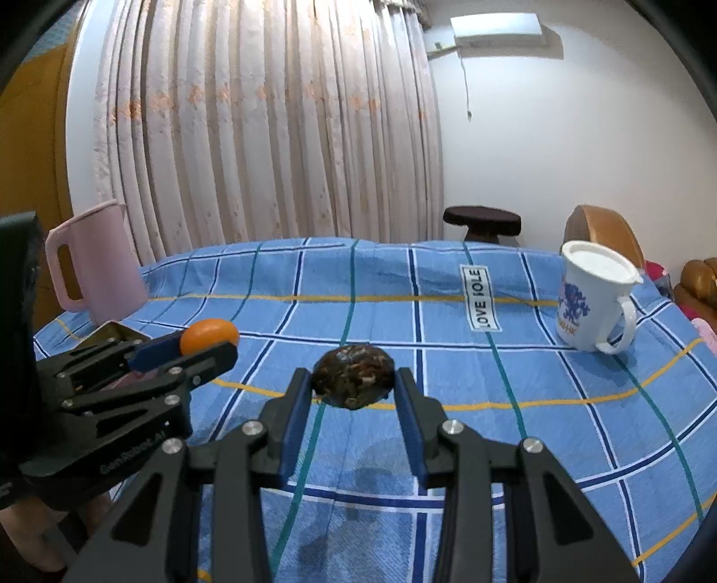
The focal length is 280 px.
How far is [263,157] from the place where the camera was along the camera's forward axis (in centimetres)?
111.9

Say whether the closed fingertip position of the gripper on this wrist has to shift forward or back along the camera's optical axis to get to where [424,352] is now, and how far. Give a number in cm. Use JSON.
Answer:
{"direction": "forward", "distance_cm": 12.4}

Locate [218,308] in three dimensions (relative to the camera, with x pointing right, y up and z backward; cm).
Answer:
(-19.0, -0.2, -36.6)

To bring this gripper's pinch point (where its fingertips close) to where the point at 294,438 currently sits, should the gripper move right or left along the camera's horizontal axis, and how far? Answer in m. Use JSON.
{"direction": "left", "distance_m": 0.019}

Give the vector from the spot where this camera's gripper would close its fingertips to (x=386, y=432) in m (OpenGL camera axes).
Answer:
(0.025, -0.052, -0.049)

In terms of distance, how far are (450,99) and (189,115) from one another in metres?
2.165

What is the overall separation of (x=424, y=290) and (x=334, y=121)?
4.605 feet

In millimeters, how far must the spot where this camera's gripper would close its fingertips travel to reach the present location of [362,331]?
165

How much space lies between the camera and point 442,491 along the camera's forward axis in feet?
0.425

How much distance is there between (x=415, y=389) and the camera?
0.097 m

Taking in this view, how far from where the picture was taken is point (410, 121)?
1.747 m

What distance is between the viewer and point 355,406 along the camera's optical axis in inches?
4.46

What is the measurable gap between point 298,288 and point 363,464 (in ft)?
0.846

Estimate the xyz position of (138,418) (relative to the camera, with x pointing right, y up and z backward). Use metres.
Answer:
(-0.078, -0.041, -0.073)

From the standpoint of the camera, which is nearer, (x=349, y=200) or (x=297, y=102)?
(x=297, y=102)

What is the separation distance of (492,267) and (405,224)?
1.899 metres

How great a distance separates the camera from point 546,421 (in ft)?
0.515

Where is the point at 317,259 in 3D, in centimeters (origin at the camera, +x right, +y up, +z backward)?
(-4.5, 6.5, -37.1)

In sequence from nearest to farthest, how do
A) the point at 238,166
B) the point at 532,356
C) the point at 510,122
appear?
the point at 532,356, the point at 238,166, the point at 510,122

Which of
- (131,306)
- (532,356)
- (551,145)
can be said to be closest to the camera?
(532,356)

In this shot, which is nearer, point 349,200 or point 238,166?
point 238,166

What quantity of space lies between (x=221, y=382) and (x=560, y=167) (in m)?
2.606

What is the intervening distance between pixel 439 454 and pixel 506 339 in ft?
0.766

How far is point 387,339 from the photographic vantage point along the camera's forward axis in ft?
0.906

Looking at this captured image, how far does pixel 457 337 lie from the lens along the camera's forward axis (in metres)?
0.268

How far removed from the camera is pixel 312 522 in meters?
0.122

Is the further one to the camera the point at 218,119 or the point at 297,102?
the point at 297,102
